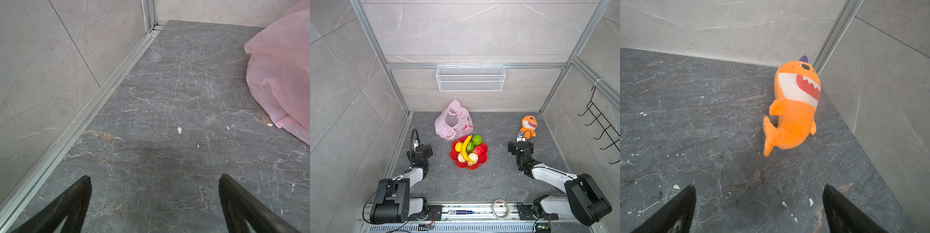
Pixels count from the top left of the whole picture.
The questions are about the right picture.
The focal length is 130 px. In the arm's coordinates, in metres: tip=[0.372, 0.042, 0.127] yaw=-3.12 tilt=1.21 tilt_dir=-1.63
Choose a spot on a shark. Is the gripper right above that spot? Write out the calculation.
Shark: pixel (794, 119)
Where the gripper would land: (741, 216)
Error right in the image ≈ 0.081 m
Error up in the image ≈ 0.135 m
Image right, in the arm's axes = (cos(yaw), sin(yaw)) = (cos(-3.12), sin(-3.12)) = (-1.000, -0.022)
Image up, in the arm's axes = (-sin(yaw), cos(yaw)) = (0.022, -1.000)
Move = error right × image right + error up × image up = 0.081 × (-1.000, -0.022) + 0.135 × (0.022, -1.000) = (-0.078, -0.137) m
Goal = tip + move = (0.372, 0.042) + (-0.078, -0.137) = (0.294, -0.095) m
Length of the move = √((-0.078)² + (-0.137)²) = 0.158 m
Lined up (within 0.02 m)? 0.158 ≥ 0.02, so no
